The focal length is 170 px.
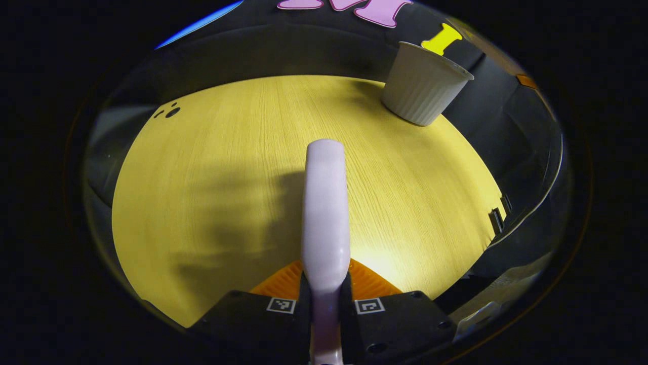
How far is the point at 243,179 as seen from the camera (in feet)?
0.660

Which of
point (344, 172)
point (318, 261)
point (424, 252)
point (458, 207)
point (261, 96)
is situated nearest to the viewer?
point (318, 261)

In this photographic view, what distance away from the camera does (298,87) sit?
0.344 meters

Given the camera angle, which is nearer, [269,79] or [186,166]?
[186,166]

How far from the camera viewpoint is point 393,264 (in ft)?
0.564

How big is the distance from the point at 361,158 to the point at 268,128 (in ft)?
0.557

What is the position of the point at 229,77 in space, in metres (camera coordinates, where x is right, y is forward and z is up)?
(-0.281, 0.312, 0.363)

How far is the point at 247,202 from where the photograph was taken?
187mm

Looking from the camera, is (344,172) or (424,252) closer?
(344,172)

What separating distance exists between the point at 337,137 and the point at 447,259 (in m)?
0.301

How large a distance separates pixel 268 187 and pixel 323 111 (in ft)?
0.688

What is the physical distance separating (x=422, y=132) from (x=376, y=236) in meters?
0.318

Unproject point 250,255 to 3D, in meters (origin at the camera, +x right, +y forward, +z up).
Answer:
(-0.084, 0.156, -0.091)

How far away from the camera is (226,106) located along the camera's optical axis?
275 mm

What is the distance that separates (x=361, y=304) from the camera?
0.207 ft

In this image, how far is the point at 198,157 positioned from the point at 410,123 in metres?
0.458

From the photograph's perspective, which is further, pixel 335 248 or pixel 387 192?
pixel 387 192

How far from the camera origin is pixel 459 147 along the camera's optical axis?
1.118ft

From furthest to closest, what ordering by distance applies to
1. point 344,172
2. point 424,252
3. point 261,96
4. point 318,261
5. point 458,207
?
1. point 261,96
2. point 458,207
3. point 424,252
4. point 344,172
5. point 318,261

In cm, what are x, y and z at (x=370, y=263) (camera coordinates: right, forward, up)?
(5.6, 17.0, -10.8)

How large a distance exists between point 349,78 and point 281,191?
0.495m

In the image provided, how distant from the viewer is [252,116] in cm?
26.5

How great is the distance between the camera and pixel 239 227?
0.558ft
